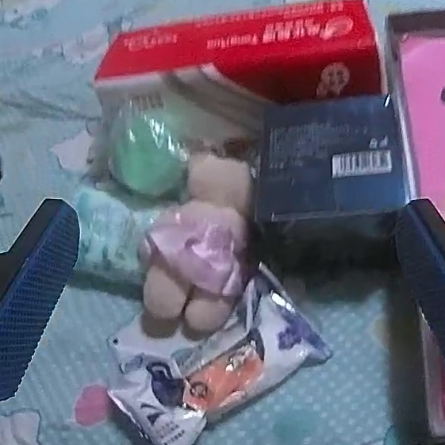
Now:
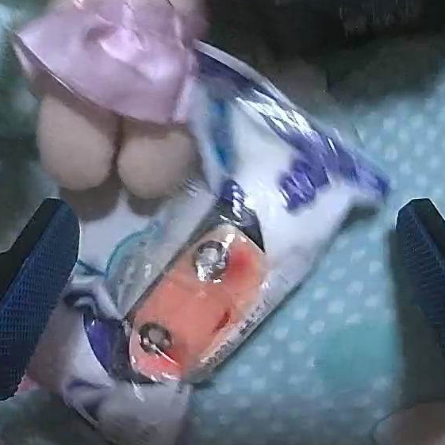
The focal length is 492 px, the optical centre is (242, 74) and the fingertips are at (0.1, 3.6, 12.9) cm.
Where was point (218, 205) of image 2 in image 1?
[247, 337]
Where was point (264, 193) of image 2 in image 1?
[270, 337]
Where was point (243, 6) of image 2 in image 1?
[267, 241]
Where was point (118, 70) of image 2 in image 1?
[198, 261]
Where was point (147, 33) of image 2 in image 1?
[216, 246]
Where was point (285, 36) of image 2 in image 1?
[288, 259]
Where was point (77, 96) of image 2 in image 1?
[173, 270]
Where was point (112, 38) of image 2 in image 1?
[198, 245]
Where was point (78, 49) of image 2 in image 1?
[182, 248]
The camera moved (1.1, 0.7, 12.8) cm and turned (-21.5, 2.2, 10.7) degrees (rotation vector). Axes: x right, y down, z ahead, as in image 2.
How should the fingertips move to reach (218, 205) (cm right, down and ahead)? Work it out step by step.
Same point in image 1: (247, 337)
Lens distortion: too large to triangulate
Estimated depth ≈ 11.0 cm
Right of the camera = (x - centre x) * depth / focal length = (218 - 242) * 11.0 / 492 = -0.5 cm
Down from the camera = (y - centre y) * depth / focal length = (205 - 74) * 11.0 / 492 = 2.9 cm
From the fingertips = (right, down, depth) - fingertips = (-0.5, 2.9, 11.0) - (0.1, 3.6, 12.9) = (-0.6, -0.7, -1.9) cm
Between the fingers? maybe
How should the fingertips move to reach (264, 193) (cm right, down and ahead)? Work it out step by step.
Same point in image 1: (270, 337)
Lens distortion: too large to triangulate
Estimated depth ≈ 11.2 cm
Right of the camera = (x - centre x) * depth / focal length = (264 - 242) * 11.2 / 492 = 0.5 cm
Down from the camera = (y - centre y) * depth / focal length = (193 - 74) * 11.2 / 492 = 2.7 cm
From the fingertips = (right, down, depth) - fingertips = (0.5, 2.7, 11.2) - (0.1, 3.6, 12.9) = (0.4, -0.9, -1.7) cm
Between the fingers? maybe
